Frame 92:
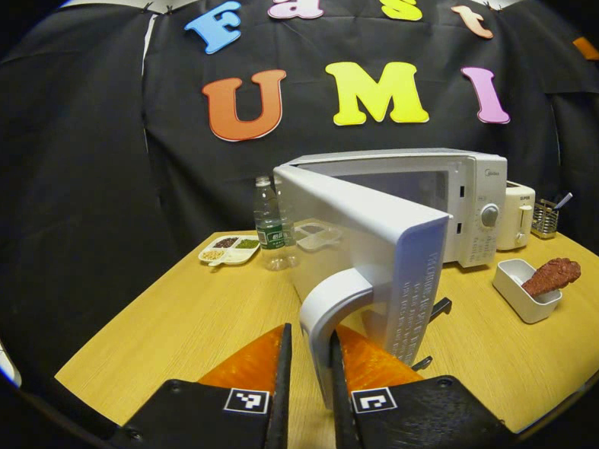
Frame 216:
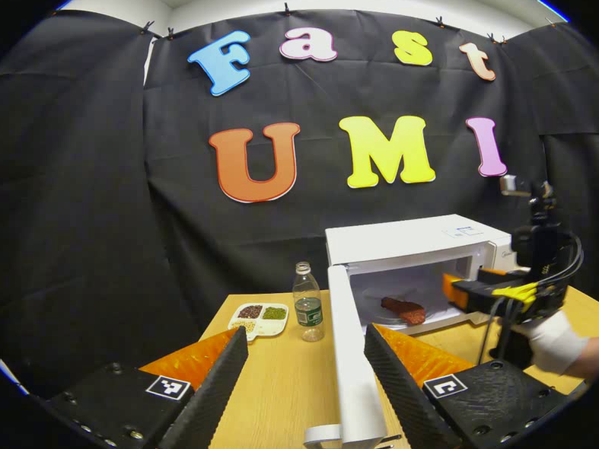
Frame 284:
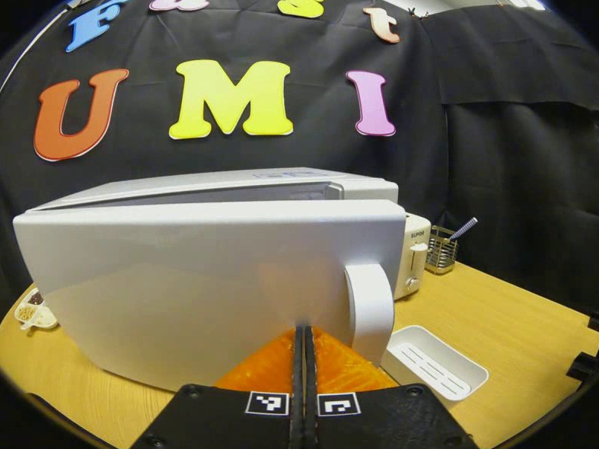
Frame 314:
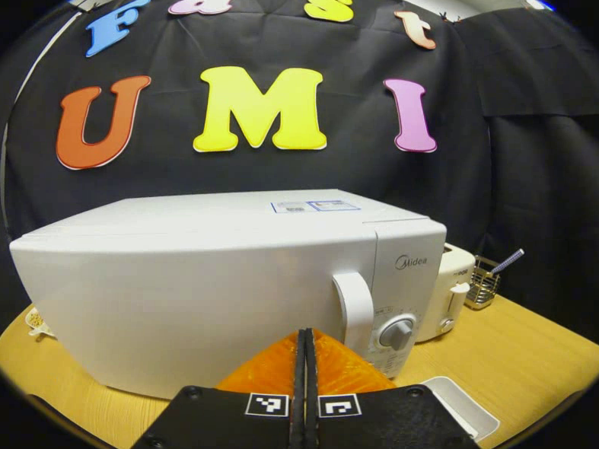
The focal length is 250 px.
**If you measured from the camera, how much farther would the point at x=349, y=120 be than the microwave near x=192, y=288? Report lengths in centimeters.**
50.1 cm

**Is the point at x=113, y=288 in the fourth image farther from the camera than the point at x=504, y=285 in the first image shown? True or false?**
false

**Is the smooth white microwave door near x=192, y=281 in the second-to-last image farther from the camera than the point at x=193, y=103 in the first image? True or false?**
false

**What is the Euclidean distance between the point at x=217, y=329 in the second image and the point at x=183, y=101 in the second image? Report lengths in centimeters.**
89.0 cm

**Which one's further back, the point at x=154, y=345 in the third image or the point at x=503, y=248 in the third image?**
the point at x=503, y=248 in the third image

